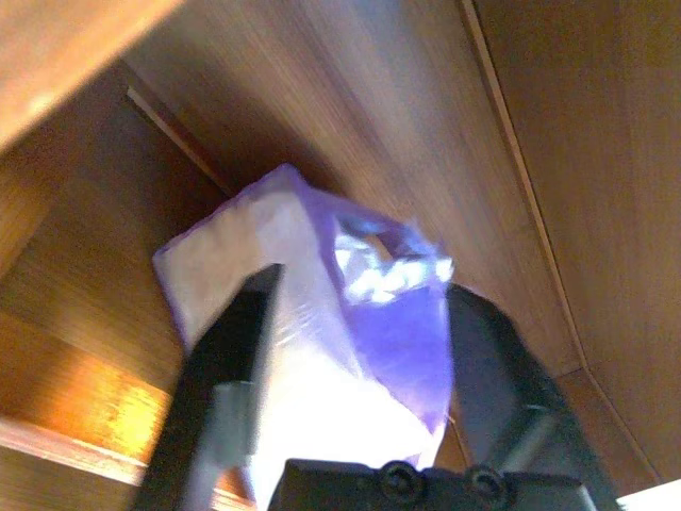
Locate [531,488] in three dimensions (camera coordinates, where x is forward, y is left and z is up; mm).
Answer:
(67, -31, -38)

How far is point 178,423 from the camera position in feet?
0.235

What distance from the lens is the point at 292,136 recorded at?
0.279 m

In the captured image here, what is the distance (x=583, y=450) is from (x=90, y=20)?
112mm

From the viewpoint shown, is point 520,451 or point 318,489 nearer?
point 318,489

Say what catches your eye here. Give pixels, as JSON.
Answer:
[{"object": "purple box", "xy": [351, 320]}]

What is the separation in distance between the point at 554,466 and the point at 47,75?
115 millimetres

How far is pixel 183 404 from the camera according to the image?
75 millimetres

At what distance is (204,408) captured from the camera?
74 mm

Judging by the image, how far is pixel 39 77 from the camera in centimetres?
6.7

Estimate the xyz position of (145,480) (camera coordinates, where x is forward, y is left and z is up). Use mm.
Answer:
(63, 30, -34)

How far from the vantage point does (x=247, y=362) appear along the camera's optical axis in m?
0.083

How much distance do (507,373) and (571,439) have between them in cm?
1.7

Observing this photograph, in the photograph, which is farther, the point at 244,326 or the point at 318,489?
the point at 244,326

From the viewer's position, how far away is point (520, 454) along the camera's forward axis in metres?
0.086

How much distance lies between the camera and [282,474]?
64 millimetres

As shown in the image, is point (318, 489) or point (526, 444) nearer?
point (318, 489)
